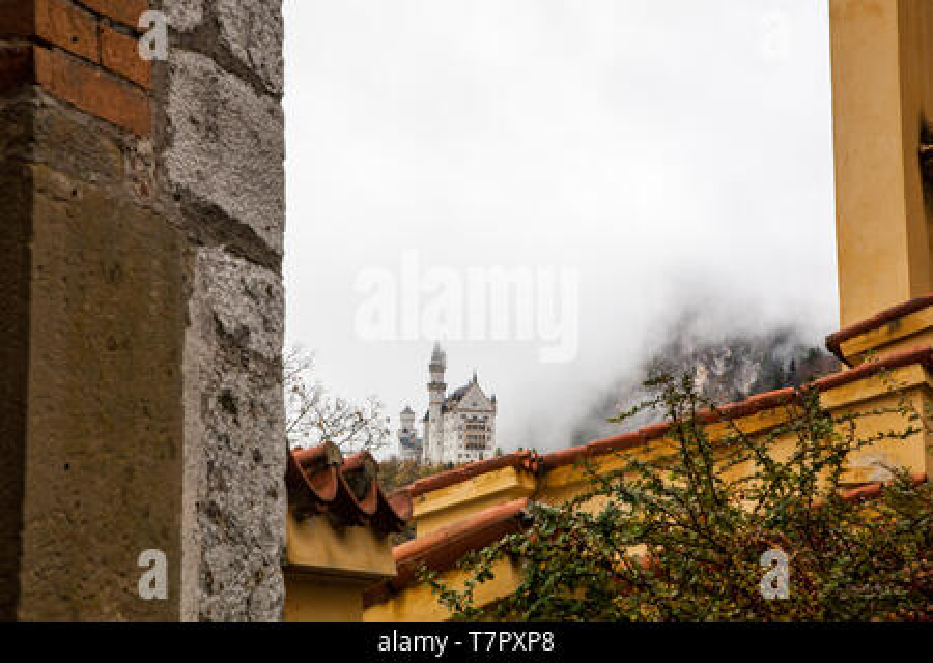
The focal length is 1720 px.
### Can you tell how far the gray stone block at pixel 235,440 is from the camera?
~3.0 m

